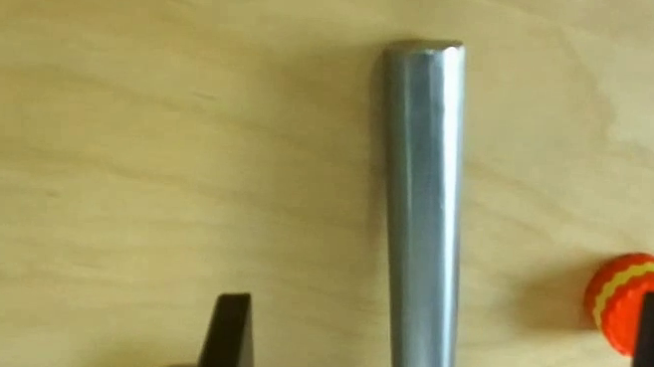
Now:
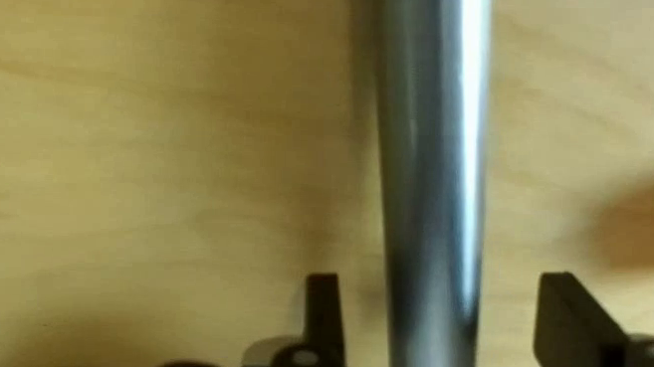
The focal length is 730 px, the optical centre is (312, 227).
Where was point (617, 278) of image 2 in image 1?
[538, 336]
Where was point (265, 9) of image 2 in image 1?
[294, 142]
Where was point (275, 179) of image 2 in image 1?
[292, 253]
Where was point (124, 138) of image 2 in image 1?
[191, 220]
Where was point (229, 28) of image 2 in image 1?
[269, 153]
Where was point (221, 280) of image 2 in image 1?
hidden
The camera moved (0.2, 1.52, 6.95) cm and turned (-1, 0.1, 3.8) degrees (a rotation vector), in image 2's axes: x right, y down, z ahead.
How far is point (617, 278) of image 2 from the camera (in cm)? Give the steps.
In image 1: (538, 336)
Lens distortion: small
Without the rotation = (538, 336) rotated by (1, -0.1, -3.8) degrees = (542, 308)
Shift in x = 542 - 617 = -75 px
Pixels from centre = 542 - 312 = 230 px
Depth = (focal length · move right - pixels from centre · move ahead) / shift = (730 · 0.2 - 230 · 6.95) / (-75) = (146 - 1598.5) / (-75) = -1452.5 / (-75) = 19.4 cm
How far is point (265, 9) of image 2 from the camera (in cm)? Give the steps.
In image 1: (294, 142)
Lens distortion: small
Without the rotation = (294, 142) rotated by (1, -0.1, -3.8) degrees = (287, 130)
Shift in y = 130 - 9 = 121 px
Pixels from centre = 130 - 227 = -97 px
Depth = (focal length · move down - pixels from centre · move ahead) / shift = (730 · 1.52 - (-97) · 6.95) / 121 = (1109.6 - (-674.15)) / 121 = 1783.75 / 121 = 14.7 cm
